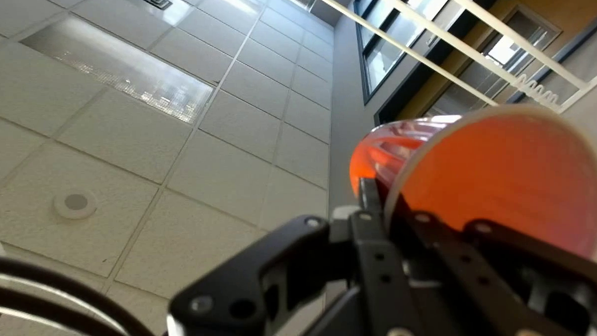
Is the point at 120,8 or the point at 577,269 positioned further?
the point at 120,8

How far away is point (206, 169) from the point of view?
106.44 inches

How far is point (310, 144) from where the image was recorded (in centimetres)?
360.1

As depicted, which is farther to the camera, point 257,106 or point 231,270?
point 257,106

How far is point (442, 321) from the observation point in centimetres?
8.3

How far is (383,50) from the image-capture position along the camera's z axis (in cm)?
483.4

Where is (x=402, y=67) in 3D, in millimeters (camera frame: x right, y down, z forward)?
(1172, -1137, 4099)

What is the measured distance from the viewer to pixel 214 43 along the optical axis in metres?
3.772

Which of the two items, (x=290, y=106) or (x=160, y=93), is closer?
(x=160, y=93)

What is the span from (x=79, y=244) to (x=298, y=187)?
5.449ft

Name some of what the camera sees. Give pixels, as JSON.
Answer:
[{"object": "orange cup", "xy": [508, 171]}]

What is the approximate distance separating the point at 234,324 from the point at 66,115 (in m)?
2.743

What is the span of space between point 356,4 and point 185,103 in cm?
402.8

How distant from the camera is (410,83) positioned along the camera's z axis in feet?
13.004

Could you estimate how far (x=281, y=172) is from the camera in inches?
122.49

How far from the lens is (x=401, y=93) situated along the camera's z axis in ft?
12.960

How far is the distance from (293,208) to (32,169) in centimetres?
171.4

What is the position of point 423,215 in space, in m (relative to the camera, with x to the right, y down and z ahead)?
(0.044, 0.017, 0.128)
